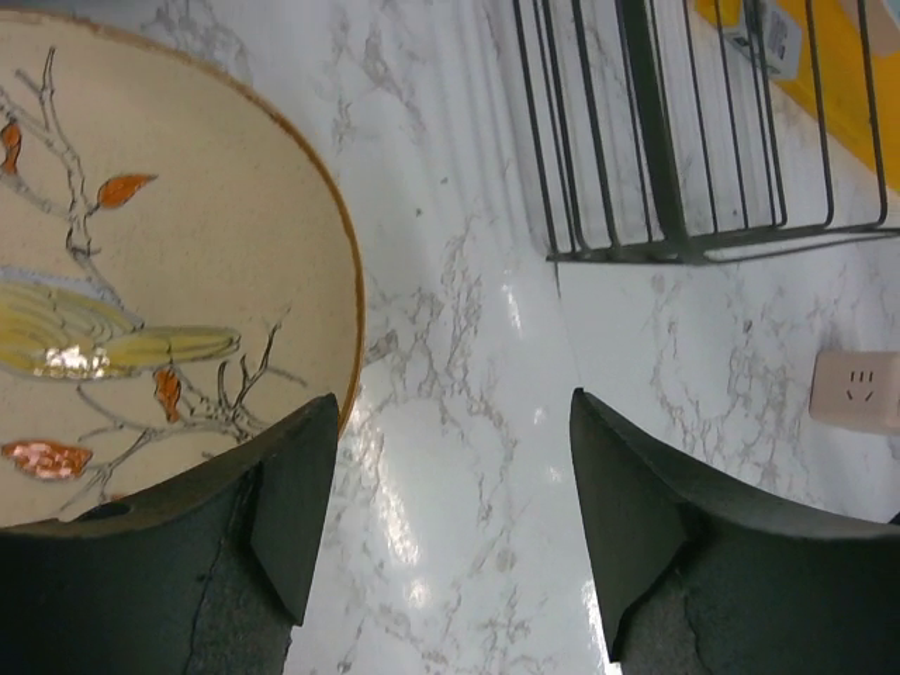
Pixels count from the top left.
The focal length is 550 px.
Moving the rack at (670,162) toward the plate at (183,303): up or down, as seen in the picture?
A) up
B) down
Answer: B) down
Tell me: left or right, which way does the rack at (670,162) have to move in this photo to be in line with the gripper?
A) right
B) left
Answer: B) left
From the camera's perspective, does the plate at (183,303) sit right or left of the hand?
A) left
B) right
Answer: A) left
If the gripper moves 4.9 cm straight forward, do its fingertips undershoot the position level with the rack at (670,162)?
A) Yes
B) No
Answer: A) Yes
